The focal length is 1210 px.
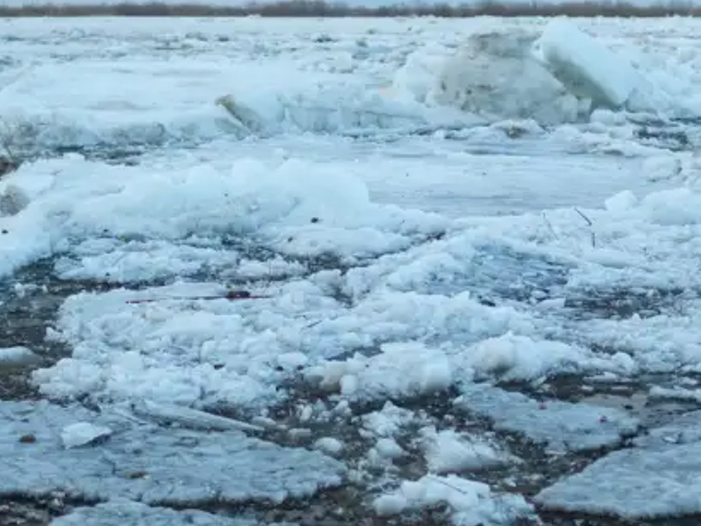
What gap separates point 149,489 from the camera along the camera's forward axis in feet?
10.0

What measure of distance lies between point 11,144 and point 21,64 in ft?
39.8

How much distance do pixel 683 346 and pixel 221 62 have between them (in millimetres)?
15390

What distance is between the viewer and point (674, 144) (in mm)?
11042

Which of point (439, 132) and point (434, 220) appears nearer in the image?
point (434, 220)

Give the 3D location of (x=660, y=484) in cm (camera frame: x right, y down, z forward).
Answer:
(78, 56, 304)

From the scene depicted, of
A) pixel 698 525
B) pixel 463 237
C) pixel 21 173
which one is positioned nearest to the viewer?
pixel 698 525

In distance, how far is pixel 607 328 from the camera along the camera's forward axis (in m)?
4.54

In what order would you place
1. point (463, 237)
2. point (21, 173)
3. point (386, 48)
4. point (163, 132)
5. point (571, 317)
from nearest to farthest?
point (571, 317) < point (463, 237) < point (21, 173) < point (163, 132) < point (386, 48)

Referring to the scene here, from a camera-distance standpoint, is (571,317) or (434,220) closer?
(571,317)

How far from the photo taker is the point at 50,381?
3911 millimetres

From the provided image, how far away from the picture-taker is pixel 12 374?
4053mm

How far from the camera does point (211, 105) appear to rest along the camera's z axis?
12273mm

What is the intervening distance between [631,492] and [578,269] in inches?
104

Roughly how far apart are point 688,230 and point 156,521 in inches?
165

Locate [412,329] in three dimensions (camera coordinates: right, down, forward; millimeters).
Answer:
(228, 246, 4441)

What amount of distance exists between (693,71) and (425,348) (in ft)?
42.8

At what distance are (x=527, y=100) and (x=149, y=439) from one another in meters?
10.5

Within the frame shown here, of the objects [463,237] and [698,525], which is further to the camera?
[463,237]

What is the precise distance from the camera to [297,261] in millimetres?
5800

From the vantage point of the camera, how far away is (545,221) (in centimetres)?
650

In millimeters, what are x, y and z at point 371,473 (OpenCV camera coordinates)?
(54, 548, 3147)

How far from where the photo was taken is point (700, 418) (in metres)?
3.55
